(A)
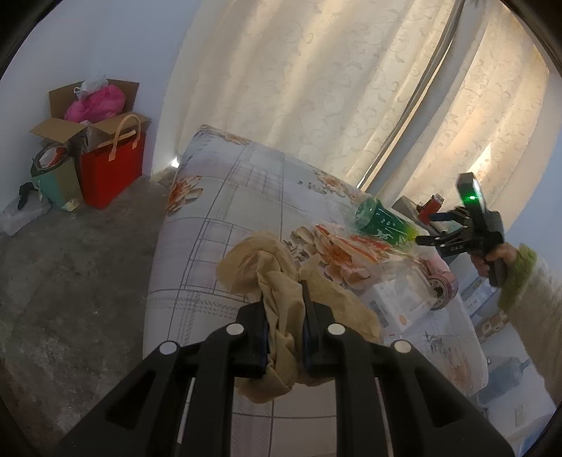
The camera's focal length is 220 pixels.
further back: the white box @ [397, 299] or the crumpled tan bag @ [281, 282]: white box
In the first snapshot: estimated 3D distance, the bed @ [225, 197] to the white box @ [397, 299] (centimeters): 26.9
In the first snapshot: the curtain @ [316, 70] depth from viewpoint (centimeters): 79.1
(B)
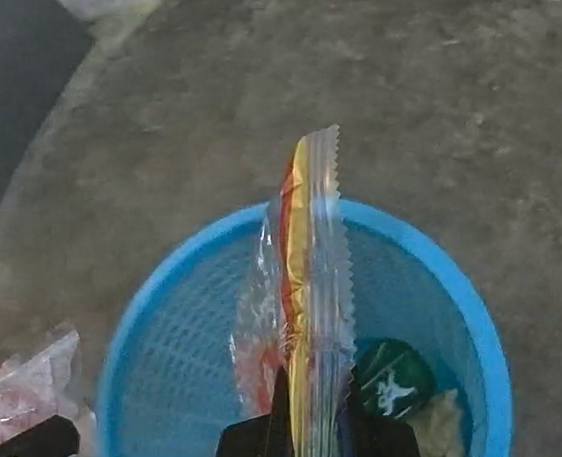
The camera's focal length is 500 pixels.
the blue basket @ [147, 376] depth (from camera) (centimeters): 33.2
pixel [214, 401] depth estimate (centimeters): 35.9
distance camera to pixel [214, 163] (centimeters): 66.2
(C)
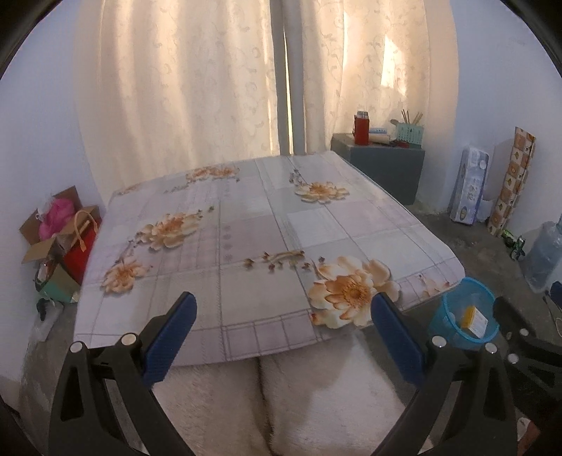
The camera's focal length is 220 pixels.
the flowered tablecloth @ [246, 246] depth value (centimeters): 31.5
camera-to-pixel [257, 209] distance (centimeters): 39.6
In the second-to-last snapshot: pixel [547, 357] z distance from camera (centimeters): 38.0
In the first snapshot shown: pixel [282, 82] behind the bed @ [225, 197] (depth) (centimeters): 55.3
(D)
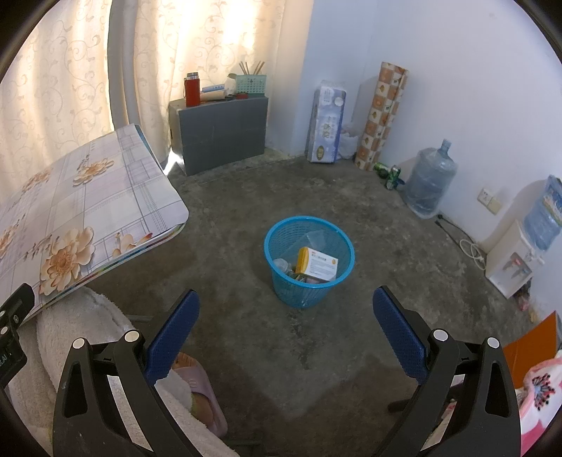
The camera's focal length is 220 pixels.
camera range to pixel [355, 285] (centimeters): 76.9
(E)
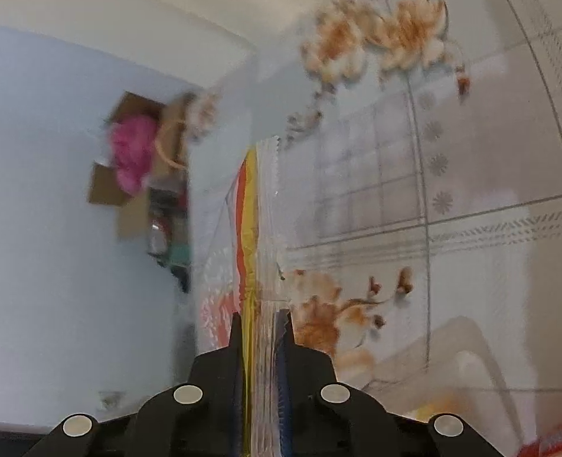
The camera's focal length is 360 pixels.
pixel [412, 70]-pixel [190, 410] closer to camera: pixel [190, 410]
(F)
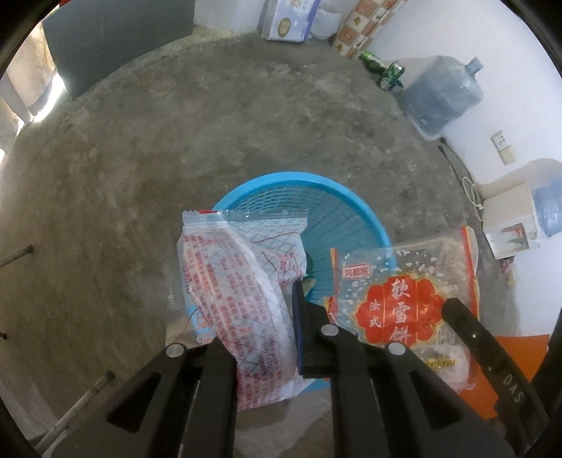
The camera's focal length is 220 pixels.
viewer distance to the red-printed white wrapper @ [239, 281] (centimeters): 8.9
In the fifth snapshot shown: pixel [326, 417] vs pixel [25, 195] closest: pixel [326, 417]
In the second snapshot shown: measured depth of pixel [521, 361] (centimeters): 39.0
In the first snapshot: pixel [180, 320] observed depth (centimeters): 15.5
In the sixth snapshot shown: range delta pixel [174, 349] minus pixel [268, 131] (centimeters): -44.0
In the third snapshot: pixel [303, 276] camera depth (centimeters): 26.3
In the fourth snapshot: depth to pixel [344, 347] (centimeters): 60.1
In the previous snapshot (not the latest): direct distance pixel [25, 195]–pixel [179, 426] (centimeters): 146.0
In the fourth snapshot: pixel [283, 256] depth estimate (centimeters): 64.7
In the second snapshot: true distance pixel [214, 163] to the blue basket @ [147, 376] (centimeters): 38.1
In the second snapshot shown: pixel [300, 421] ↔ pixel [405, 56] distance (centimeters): 58.4
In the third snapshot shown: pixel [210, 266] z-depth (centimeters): 28.4
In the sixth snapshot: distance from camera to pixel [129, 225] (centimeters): 36.8
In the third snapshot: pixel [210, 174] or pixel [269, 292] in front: pixel [269, 292]
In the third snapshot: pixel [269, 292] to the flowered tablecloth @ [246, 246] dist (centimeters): 9.5
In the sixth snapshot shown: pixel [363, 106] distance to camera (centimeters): 65.1
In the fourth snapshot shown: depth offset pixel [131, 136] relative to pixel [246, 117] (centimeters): -66.6
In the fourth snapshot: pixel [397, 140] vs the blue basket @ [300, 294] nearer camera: blue basket @ [300, 294]
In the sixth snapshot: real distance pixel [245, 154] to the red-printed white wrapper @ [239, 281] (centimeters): 44.3
